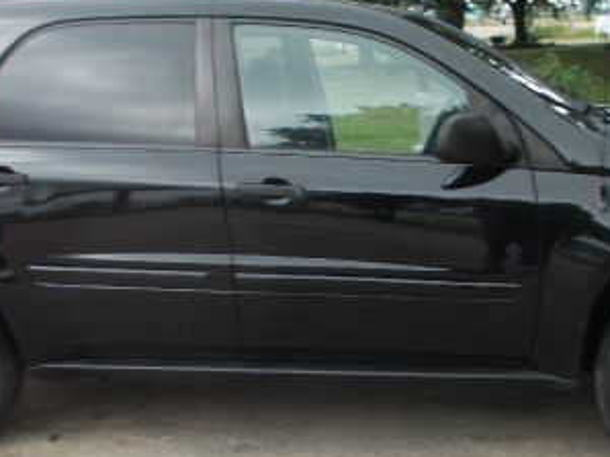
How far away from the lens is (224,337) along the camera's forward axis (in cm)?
415

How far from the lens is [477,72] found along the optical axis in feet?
13.1

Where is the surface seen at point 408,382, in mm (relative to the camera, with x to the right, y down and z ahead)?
(406, 602, 4068)

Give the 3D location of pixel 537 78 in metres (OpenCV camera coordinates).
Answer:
(1.00, -0.64, 4.53)

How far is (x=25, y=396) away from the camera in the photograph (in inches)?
202

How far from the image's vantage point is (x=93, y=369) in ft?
14.1

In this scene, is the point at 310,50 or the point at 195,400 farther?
the point at 195,400

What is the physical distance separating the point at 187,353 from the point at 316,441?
0.67 metres

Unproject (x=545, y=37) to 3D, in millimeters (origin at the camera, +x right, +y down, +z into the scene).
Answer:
(12075, -9511, 52981)

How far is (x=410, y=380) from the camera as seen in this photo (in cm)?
405

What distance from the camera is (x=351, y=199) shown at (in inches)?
155

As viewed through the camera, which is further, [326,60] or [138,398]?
[138,398]

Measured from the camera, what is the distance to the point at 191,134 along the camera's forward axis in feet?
13.5

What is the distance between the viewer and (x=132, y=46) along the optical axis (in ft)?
13.9

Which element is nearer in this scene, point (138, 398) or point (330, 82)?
point (330, 82)

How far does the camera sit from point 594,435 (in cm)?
435

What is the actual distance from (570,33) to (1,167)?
2566 inches

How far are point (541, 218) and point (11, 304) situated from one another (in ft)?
6.95

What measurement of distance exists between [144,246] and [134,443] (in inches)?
36.2

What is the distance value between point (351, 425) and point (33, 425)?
144 centimetres

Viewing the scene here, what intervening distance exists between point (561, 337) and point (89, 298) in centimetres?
185
